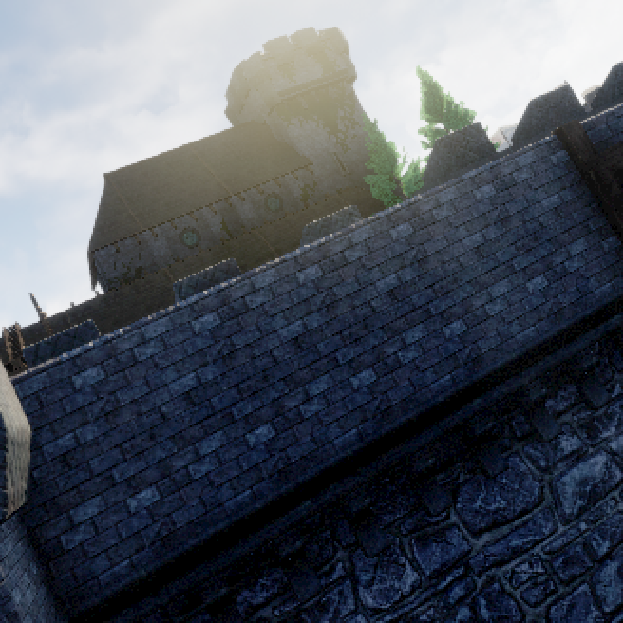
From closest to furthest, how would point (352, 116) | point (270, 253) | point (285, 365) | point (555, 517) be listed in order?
1. point (285, 365)
2. point (555, 517)
3. point (270, 253)
4. point (352, 116)

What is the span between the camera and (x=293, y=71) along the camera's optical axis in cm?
4040

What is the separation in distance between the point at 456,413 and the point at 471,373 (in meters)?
0.56

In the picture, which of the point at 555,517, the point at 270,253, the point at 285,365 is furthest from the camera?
the point at 270,253

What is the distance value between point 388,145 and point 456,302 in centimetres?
2718

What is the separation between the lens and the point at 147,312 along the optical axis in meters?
32.2

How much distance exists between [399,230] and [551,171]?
9.14ft

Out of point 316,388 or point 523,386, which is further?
point 523,386

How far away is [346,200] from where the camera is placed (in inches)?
1509

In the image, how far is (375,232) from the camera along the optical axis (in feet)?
27.3

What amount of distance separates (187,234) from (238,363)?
3065 cm

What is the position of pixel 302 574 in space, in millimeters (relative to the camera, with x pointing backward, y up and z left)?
(-7545, -3136, 142)

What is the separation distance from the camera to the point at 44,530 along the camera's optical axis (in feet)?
21.0

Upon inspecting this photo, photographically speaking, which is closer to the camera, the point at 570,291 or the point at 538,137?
the point at 570,291

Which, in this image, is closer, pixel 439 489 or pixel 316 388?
pixel 316 388

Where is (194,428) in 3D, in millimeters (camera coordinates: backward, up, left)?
(-7102, -1347, 1392)

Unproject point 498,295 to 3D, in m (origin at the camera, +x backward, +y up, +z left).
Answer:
(-8.73, 0.25, -2.55)

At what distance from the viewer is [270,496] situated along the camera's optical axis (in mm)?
7176

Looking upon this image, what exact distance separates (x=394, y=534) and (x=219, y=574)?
2374 mm

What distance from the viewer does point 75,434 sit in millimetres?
6679

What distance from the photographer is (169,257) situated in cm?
3579

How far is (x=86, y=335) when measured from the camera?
35.9 ft

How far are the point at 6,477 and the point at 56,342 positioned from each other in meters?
6.72
